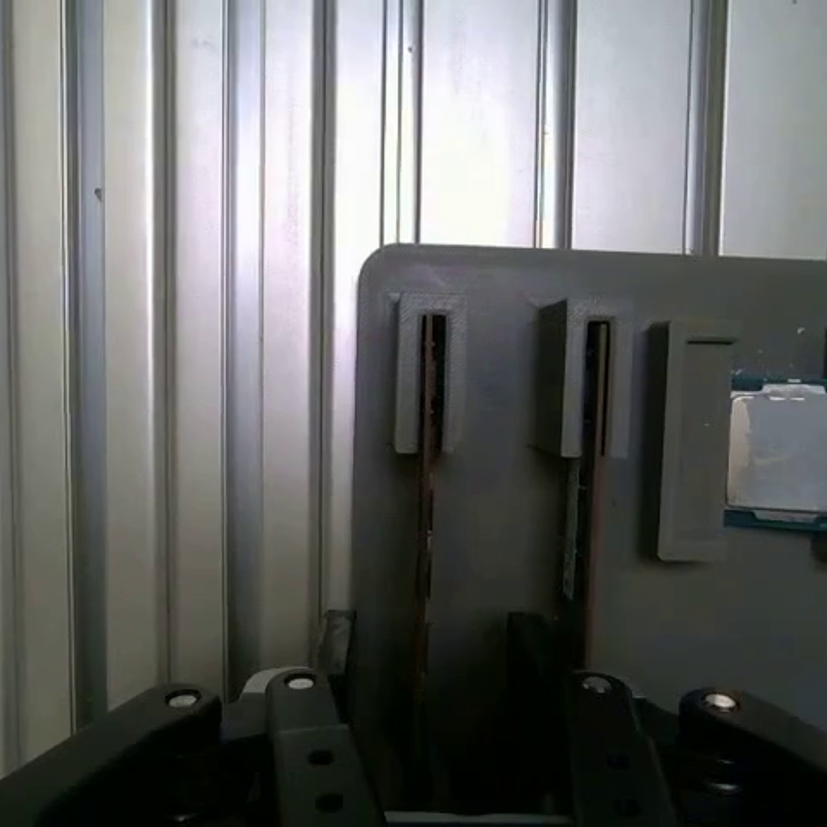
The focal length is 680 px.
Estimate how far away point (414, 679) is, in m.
0.165
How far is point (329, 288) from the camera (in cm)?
17.4
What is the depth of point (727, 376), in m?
0.162
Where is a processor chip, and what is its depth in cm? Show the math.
Location: (800, 431)
Edge pixels: (796, 530), (806, 380)
Size in the image = √((806 - 796)² + (530 - 380)²) = 150 px
True size ≈ 3.7 cm
Distance = focal length · true size / size in the image = 680 · 3.7 / 150 = 16.8 cm
